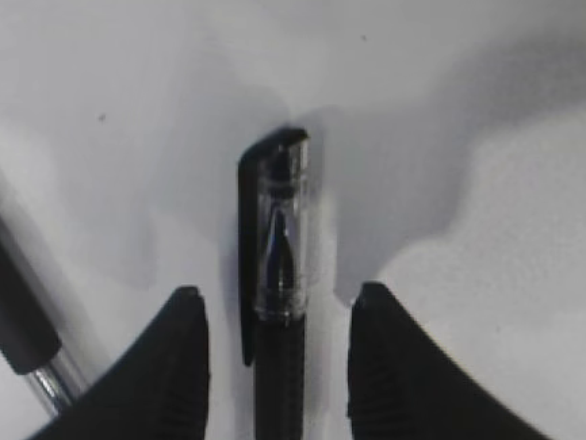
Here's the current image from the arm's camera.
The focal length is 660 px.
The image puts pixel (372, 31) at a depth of 114 mm.
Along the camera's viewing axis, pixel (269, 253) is 124 mm out.
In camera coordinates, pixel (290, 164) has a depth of 117 mm.
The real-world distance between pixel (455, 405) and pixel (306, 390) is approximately 69 mm.
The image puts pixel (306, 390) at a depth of 147 mm.
